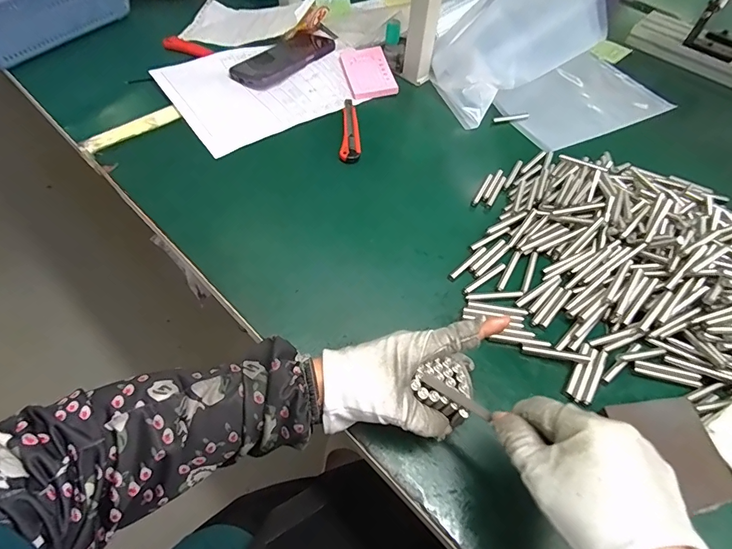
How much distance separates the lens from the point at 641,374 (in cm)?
37.7

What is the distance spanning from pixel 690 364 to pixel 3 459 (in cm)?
52.3

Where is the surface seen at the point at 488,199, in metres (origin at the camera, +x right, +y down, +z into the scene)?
(0.150, -0.092, 0.503)

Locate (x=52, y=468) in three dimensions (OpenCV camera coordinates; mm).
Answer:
(-176, 109, 231)

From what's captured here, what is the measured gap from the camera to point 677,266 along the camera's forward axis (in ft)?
1.34

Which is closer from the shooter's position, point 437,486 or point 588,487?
point 588,487

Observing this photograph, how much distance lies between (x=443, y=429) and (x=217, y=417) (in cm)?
16.0

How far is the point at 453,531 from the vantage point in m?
0.30

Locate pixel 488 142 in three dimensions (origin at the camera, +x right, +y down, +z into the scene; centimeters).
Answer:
(17.5, -19.0, 59.1)

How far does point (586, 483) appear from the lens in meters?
0.21

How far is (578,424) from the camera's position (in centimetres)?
23.1

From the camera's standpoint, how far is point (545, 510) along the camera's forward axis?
8.82 inches

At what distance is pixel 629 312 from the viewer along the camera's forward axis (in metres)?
0.40

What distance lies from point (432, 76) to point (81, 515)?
0.68 meters

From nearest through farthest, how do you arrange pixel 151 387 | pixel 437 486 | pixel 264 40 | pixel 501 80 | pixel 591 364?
pixel 151 387, pixel 437 486, pixel 591 364, pixel 501 80, pixel 264 40

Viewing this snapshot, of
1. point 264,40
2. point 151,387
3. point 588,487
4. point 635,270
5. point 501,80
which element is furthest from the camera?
point 264,40

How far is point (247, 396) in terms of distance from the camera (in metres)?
0.28

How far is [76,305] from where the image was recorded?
1857 mm

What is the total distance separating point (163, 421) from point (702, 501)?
38.4 cm

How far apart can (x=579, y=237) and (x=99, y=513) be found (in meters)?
0.47

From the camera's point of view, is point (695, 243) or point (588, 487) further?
point (695, 243)

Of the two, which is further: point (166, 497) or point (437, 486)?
point (437, 486)

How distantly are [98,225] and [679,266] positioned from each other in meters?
2.04
